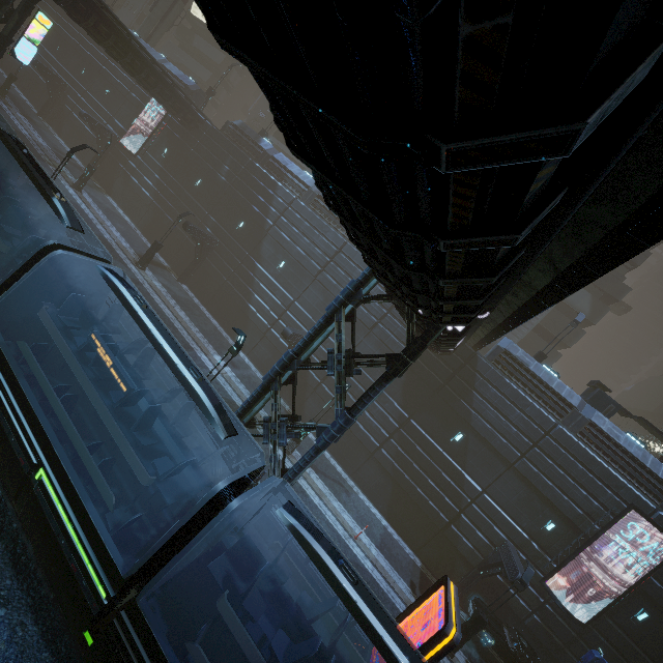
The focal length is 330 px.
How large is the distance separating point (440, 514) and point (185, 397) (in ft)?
56.3

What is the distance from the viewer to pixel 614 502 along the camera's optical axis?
18125mm

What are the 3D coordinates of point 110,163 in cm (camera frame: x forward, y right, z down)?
(3391, -2262, -1722)

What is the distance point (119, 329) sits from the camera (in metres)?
10.3

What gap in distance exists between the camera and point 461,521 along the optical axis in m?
20.3

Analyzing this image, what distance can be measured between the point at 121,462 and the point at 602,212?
467 inches

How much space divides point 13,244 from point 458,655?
81.7 feet

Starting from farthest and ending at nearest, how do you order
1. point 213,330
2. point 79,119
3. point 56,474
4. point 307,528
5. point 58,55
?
point 58,55
point 79,119
point 213,330
point 56,474
point 307,528

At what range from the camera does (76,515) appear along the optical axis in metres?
7.19

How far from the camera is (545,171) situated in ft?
7.46

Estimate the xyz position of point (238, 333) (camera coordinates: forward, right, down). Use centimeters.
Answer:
(1164, -326, 5)

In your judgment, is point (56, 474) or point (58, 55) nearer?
point (56, 474)

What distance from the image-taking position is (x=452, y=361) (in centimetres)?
2156

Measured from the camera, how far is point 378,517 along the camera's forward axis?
21.3m

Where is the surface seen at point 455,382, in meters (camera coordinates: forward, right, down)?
(21.36, 7.98, 3.30)

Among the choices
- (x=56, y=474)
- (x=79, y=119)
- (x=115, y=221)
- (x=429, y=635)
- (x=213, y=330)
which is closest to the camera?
(x=56, y=474)

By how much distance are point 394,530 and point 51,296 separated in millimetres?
21926

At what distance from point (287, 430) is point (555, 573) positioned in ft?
60.2

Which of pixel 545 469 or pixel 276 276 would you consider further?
pixel 276 276

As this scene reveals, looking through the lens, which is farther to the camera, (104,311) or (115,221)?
(115,221)

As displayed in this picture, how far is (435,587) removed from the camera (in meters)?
10.5

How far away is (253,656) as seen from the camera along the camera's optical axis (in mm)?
5848

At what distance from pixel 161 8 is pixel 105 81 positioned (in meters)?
12.0
